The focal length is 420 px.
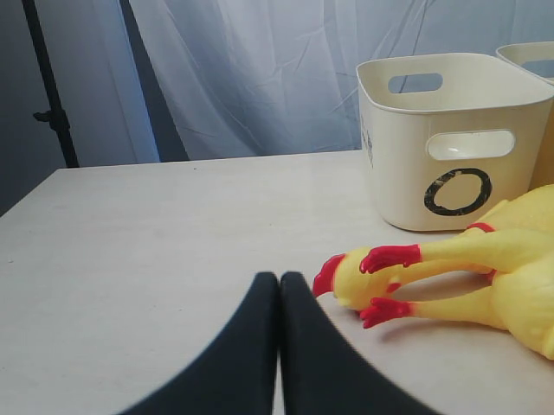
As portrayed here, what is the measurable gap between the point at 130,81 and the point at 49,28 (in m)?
0.206

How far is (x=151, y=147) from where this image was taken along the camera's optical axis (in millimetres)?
1090

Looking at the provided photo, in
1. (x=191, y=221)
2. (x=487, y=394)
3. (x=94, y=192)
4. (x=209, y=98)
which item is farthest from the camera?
(x=209, y=98)

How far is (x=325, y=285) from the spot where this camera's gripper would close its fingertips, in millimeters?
251

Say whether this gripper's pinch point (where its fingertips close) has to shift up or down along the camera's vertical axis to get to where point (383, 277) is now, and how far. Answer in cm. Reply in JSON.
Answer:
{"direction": "down", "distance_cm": 4.2}

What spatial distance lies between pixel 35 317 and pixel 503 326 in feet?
1.360

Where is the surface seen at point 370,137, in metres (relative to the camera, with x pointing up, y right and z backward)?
(0.059, 0.110, -0.496)

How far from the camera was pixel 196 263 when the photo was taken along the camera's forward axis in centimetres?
46.4

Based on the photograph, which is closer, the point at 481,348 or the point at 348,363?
the point at 348,363

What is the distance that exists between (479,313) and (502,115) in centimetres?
18.1

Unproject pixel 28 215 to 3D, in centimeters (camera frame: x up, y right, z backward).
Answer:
(-3.8, -34.2, -59.6)

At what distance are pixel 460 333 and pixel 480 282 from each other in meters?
0.067

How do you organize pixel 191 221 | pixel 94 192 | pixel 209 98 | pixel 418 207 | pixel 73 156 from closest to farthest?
pixel 418 207 → pixel 191 221 → pixel 94 192 → pixel 73 156 → pixel 209 98

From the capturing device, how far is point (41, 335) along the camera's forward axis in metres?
0.390

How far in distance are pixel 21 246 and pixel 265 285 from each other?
52.2cm

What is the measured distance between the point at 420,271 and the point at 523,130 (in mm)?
175

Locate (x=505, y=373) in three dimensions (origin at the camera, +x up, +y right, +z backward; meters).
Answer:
(-0.135, 0.167, -0.314)

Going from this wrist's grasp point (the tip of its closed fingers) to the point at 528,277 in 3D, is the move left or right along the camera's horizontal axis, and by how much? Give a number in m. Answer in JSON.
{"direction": "right", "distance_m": 0.178}

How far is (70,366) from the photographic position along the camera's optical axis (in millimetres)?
355

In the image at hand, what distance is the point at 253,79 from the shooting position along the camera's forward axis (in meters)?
0.840

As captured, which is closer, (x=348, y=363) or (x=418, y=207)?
(x=348, y=363)

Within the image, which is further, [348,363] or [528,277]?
[528,277]

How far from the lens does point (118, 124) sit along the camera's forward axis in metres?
1.110

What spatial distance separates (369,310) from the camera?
1.084ft

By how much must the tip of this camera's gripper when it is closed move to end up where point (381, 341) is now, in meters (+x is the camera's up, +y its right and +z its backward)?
(-0.093, 0.084, -0.230)

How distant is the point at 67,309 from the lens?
417mm

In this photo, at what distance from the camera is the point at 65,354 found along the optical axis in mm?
367
